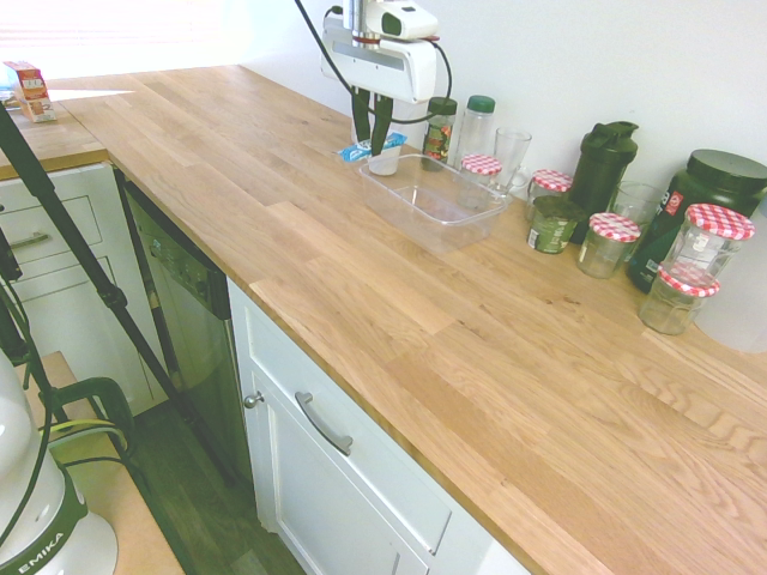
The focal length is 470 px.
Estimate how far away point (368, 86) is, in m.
0.661
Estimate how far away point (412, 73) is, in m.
0.595
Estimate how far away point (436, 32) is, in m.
0.599
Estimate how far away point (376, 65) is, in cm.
63.5
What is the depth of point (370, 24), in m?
0.588
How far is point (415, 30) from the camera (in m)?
0.569
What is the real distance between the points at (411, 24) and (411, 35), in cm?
1.5
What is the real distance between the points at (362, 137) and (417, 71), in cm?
15.9
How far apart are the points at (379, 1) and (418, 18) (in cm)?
5.3
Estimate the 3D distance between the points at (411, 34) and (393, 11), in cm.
4.4
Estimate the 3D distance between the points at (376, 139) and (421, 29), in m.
0.170
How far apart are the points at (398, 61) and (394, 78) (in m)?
0.021
